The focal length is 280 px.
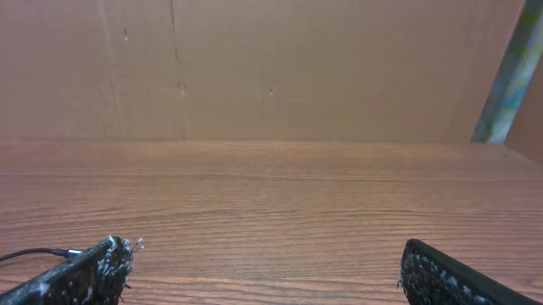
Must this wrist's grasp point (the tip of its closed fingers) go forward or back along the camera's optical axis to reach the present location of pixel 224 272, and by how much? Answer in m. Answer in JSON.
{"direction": "forward", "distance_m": 0.211}

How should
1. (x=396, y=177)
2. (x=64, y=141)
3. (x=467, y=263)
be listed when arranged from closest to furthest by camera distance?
(x=467, y=263)
(x=396, y=177)
(x=64, y=141)

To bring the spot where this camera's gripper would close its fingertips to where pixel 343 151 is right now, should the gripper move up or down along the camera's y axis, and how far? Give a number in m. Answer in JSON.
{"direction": "up", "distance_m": 0.035}

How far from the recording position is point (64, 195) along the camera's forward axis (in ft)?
1.42

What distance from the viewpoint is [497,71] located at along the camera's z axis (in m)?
0.57

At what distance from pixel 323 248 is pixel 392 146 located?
374 mm

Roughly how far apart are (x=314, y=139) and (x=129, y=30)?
0.45 m

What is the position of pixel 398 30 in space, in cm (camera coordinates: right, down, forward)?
(25.5, -23.9, 53.8)

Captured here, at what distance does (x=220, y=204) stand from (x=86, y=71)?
42.8 centimetres

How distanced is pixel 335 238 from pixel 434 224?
0.15 meters

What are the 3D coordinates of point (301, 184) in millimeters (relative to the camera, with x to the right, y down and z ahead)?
(55, 57, 471)

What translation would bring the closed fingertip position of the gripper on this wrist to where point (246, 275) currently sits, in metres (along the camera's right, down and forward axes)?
(-0.025, 0.102, 0.207)

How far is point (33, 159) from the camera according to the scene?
541mm

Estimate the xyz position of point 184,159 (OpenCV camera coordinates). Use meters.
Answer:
(-0.168, 0.017, 0.548)

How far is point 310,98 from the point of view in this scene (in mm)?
598

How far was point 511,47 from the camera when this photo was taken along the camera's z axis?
55.4 cm

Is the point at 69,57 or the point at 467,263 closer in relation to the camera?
the point at 467,263

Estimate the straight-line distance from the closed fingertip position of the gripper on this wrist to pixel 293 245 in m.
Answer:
0.27

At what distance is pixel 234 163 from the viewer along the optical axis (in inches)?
21.07

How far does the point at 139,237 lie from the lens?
0.35 meters

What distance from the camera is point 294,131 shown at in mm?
631

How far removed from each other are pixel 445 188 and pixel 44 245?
59.4 centimetres

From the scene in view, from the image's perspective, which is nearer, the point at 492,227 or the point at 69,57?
the point at 492,227

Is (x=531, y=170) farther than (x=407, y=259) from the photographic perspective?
Yes

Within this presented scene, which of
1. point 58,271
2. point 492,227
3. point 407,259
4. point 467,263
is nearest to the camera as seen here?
point 58,271

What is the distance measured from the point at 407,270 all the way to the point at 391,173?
45.2 centimetres

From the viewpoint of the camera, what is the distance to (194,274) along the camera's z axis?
11.90 inches
